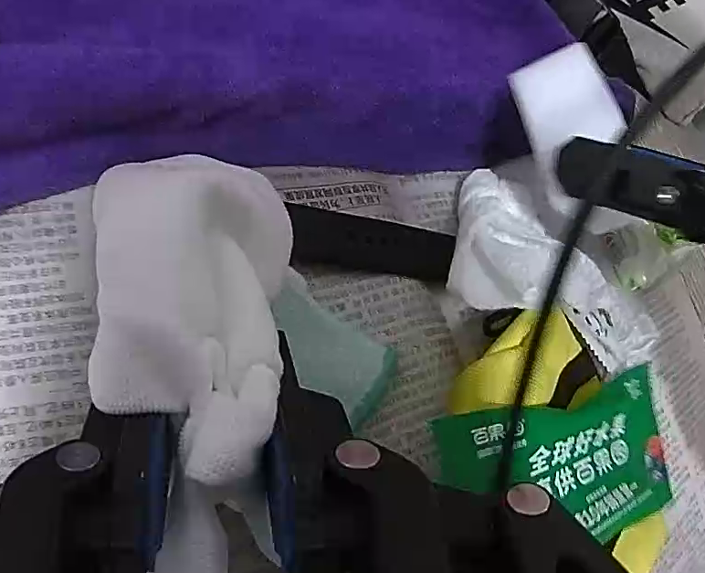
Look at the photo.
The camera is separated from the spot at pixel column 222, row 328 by 0.092 meters.
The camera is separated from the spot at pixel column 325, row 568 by 0.071 meters.
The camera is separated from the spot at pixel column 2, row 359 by 0.115 meters.
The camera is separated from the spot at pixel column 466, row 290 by 0.168 meters.
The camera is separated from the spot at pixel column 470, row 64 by 0.278 meters.
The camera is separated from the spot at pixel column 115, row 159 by 0.145 meters.
